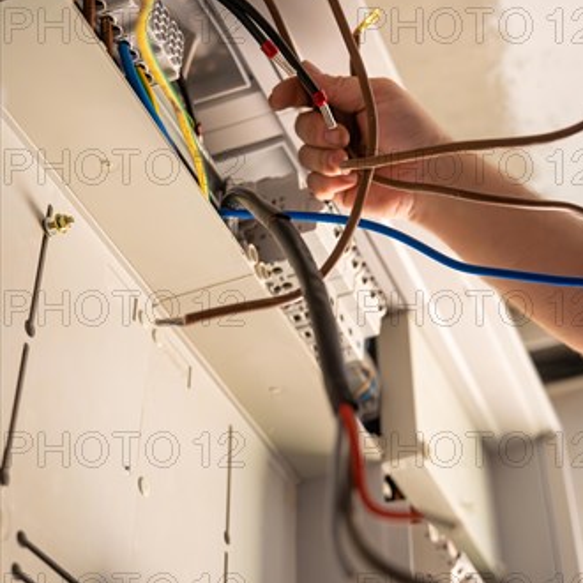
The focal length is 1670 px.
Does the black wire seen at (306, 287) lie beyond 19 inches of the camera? Yep.
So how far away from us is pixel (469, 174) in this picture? ~134.5 centimetres.
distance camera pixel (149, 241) ~129.0 centimetres.
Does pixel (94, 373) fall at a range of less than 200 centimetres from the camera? Yep.
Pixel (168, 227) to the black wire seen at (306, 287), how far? ~35.3 centimetres.
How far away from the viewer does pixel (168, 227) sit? ~127.4 centimetres.
